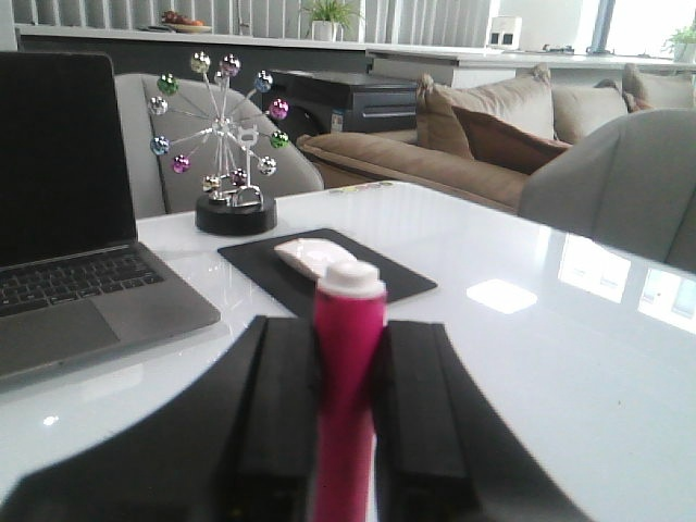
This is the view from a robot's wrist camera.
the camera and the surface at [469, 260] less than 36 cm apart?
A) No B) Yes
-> A
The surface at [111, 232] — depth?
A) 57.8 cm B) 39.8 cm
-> A
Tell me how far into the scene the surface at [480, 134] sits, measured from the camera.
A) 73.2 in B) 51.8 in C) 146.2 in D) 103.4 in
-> B
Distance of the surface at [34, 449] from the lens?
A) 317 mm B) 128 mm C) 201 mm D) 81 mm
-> A
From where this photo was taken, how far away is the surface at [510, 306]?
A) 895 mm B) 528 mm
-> B
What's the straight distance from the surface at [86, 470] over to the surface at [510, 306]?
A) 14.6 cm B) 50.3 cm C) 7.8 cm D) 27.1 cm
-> B
